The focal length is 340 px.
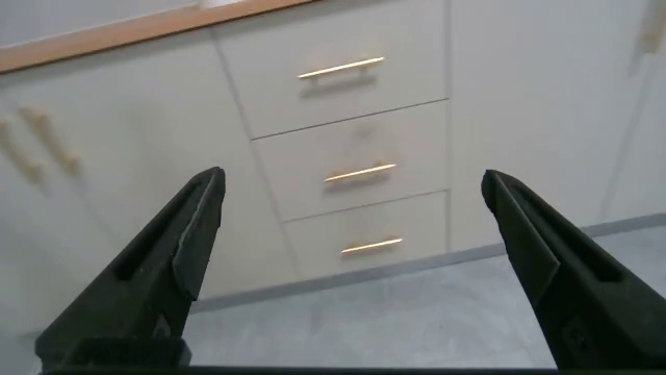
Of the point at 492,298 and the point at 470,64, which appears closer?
the point at 470,64

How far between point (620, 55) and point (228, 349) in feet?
3.727

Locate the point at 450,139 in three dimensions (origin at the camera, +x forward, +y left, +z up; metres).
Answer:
(0.738, -0.255, 0.106)

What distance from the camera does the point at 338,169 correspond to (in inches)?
29.71

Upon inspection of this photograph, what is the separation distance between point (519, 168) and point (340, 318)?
596 mm

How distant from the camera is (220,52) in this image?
60.6cm

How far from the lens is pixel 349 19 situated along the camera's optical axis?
59.3 centimetres

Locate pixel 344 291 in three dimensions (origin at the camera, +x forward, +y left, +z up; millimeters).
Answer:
(1015, -41, -303)

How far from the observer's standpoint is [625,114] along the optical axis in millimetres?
752

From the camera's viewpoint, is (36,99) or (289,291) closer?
(36,99)

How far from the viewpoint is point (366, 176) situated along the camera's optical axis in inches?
30.32

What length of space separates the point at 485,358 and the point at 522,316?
16.1 cm

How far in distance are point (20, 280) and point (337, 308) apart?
827 millimetres

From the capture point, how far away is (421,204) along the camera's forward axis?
82.7 centimetres

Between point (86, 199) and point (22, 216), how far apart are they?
0.159m

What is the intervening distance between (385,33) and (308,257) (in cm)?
56.0

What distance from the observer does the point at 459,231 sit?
88.9cm

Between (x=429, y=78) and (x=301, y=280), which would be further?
(x=301, y=280)

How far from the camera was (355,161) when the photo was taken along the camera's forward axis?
74.8cm

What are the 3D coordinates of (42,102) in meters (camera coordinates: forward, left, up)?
(0.632, 0.533, 0.158)

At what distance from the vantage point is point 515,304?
0.897 metres
